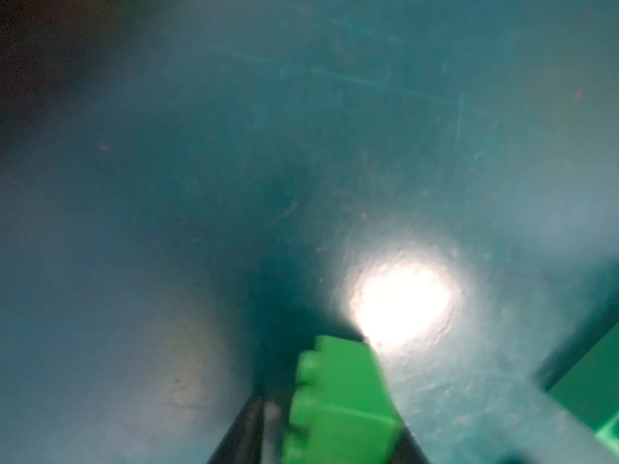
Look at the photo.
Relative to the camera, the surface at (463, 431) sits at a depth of 10 cm.
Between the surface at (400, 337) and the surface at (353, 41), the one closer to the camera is the surface at (353, 41).
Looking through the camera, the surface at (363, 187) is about 8 cm away.
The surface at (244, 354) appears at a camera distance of 9 cm.
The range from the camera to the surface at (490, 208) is 8 cm.
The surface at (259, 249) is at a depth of 8 cm.
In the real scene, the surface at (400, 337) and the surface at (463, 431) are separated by 5 cm, point to point.
